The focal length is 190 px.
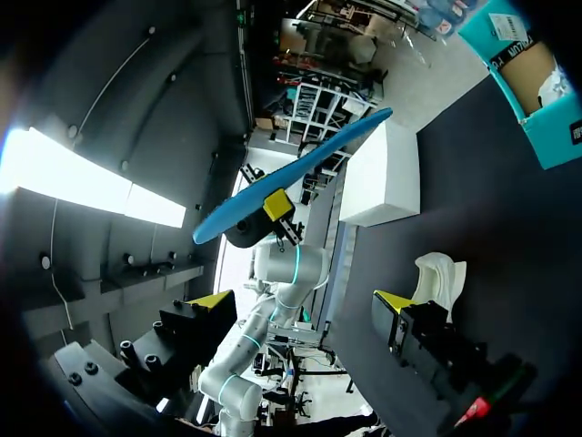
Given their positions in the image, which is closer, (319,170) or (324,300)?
(324,300)

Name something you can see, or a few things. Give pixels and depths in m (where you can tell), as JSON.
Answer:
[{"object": "shoe", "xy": [440, 274], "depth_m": 0.297}, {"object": "insole", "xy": [291, 177]}]

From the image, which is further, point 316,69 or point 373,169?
point 316,69

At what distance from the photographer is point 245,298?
4.615 m

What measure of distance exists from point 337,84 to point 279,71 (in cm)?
101.9

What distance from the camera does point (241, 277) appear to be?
4710 millimetres

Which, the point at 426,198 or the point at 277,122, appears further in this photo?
the point at 277,122

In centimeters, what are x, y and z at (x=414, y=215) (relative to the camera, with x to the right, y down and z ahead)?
(34.7, -2.8, 53.5)

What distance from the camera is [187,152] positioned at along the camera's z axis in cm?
318.5

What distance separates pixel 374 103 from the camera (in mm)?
2738

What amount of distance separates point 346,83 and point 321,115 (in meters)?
1.432

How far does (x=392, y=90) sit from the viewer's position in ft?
7.228

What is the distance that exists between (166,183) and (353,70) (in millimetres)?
4020

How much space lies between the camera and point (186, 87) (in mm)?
2201

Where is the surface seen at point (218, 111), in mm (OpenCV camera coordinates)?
(-2001, -2622, 3565)

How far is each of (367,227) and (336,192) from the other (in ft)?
2.447

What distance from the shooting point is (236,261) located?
15.575ft

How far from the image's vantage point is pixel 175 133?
2.548m
